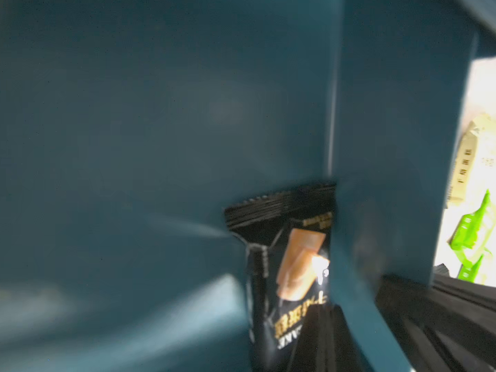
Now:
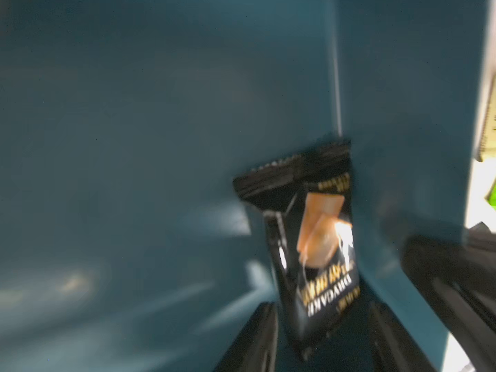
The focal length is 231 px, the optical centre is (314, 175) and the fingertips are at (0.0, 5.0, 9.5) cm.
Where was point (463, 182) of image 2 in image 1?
[435, 229]
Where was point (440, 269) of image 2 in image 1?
[409, 307]
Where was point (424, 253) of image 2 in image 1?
[396, 292]
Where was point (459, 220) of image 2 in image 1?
[428, 264]
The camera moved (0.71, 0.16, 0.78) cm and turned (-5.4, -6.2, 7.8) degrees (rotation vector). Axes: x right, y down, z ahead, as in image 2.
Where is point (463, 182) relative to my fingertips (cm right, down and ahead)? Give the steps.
In image 1: (435, 229)
Lens distortion: small
Without the rotation = (435, 229) rotated by (5.4, 6.2, -7.8) degrees = (472, 190)
Parallax in x = 472 - 463 = 9 px, too small to triangulate
Depth ≈ 7.6 cm
Right of the camera = (x - centre x) * depth / focal length = (463 - 314) * 7.6 / 231 = 4.9 cm
Down from the camera = (y - centre y) * depth / focal length = (182 - 175) * 7.6 / 231 = 0.2 cm
From the fingertips = (right, down, depth) - fingertips = (4.9, 0.2, 7.6) - (0.0, 5.0, 9.5) = (4.9, -4.8, -1.9) cm
Between the fingers? no
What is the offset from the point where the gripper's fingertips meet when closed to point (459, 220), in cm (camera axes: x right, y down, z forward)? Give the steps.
In image 1: (428, 264)
Lens distortion: small
Without the rotation = (428, 264) rotated by (5.4, 6.2, -7.8) degrees = (467, 226)
Parallax in x = 467 - 459 = 8 px, too small to triangulate
Depth ≈ 8.0 cm
Right of the camera = (x - centre x) * depth / focal length = (459 - 314) * 8.0 / 231 = 5.0 cm
Down from the camera = (y - centre y) * depth / focal length = (220 - 175) * 8.0 / 231 = 1.6 cm
From the fingertips = (right, down, depth) - fingertips = (5.0, 1.6, 8.0) - (0.0, 5.0, 9.5) = (5.0, -3.4, -1.5) cm
Between the fingers? no
